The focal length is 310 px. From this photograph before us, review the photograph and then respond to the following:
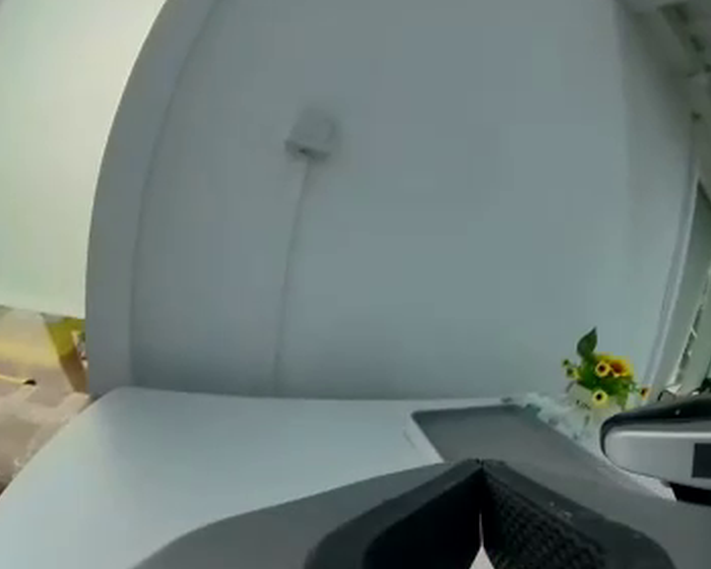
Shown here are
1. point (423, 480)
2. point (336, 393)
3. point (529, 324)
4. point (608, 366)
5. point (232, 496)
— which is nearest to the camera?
point (423, 480)

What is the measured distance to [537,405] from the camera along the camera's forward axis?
0.506 m

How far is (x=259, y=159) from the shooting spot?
0.596m

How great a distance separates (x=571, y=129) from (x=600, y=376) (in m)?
0.788

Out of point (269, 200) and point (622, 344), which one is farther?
point (622, 344)

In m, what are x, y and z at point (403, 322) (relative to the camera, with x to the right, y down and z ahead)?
(0.109, 0.088, 0.718)

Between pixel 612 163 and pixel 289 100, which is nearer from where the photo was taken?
pixel 289 100

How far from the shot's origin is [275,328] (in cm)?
64.6

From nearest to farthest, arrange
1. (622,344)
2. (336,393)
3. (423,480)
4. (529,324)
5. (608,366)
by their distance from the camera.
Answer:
(423,480)
(608,366)
(336,393)
(529,324)
(622,344)

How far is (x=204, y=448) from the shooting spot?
0.412 m

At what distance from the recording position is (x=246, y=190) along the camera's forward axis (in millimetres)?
599

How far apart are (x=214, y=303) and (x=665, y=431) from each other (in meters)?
0.669

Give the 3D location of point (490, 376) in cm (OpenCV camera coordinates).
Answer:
(38.6, 27.6, 81.7)

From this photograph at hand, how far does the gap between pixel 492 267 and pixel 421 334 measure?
26.8 centimetres

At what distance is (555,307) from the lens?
85.7 cm

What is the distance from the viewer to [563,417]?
0.459m

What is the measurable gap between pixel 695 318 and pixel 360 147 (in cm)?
356.0

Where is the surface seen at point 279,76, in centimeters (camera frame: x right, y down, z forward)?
(-17.0, -39.8, 57.6)

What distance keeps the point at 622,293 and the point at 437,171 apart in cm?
103.2

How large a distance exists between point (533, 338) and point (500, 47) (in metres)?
0.873

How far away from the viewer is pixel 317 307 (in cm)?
66.3

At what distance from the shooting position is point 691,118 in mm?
1015
